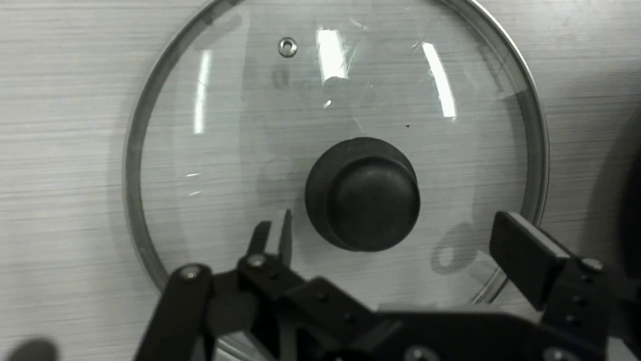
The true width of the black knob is 2.3 inches.
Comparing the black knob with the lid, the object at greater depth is the lid.
